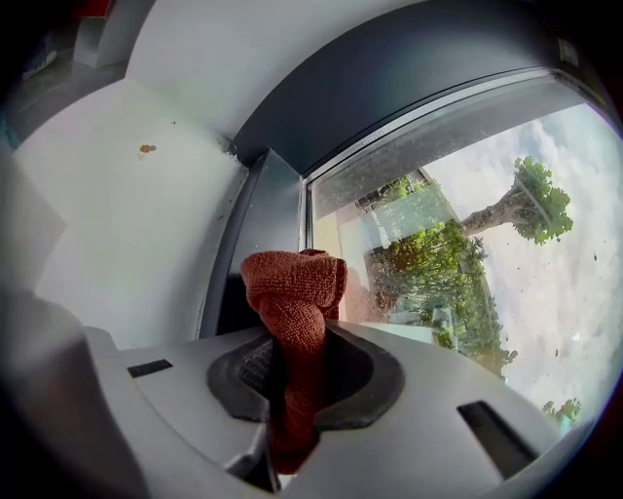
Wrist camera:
What is the depth value of the spot at pixel (248, 171)? Reply in plain English.
Roughly 21.1 centimeters.

What is the depth value of the spot at pixel (255, 213)? Reply in plain English.
Roughly 13.2 centimeters.

What is the depth value of the spot at pixel (284, 172)? Reply in plain English.
Roughly 19.6 centimeters.

